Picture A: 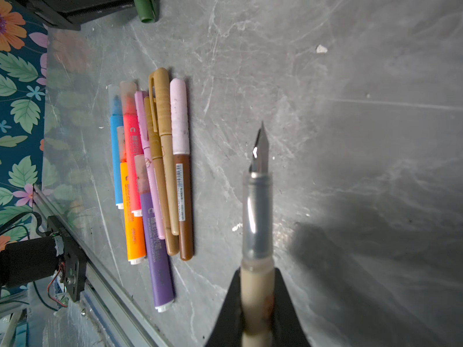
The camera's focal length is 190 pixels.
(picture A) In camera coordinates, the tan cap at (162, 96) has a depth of 0.176 m.
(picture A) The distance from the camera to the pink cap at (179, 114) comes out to 0.163 m.
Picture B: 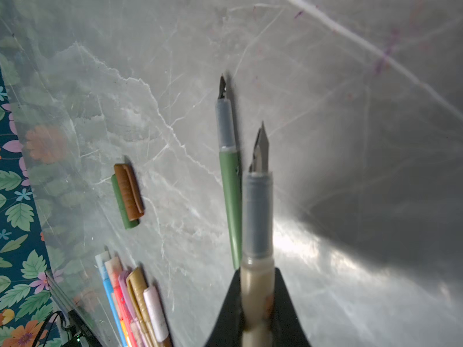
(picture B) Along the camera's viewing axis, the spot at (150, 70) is 0.173 m out.
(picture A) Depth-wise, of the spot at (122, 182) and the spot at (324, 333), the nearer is the spot at (324, 333).
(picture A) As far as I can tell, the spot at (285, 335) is 0.059 m from the camera.
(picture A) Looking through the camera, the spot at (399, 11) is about 0.075 m away.
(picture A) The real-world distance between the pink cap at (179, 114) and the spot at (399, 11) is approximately 0.145 m.
